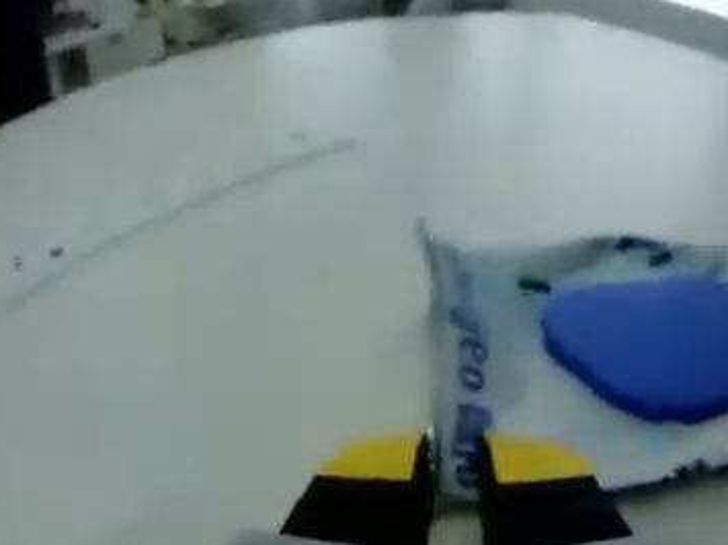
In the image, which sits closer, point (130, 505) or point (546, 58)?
point (130, 505)

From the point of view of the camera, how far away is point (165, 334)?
0.170 m

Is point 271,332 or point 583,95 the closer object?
point 271,332

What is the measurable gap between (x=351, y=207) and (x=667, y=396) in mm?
180

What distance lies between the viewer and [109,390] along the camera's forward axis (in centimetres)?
14.7

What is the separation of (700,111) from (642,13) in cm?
173.2

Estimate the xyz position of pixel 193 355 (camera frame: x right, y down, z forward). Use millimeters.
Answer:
(-68, 32, 160)

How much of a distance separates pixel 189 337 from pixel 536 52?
703mm

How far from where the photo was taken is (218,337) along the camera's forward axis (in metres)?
0.168

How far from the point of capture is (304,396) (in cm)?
14.5

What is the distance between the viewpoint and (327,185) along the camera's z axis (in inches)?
10.25

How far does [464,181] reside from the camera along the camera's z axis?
25.7cm

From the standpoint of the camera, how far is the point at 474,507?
11.0 centimetres

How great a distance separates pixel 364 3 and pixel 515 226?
7.602 ft

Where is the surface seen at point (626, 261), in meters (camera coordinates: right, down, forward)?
(0.124, -0.004, 0.180)

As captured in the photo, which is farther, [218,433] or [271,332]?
[271,332]

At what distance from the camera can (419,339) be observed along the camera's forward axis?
0.531 ft
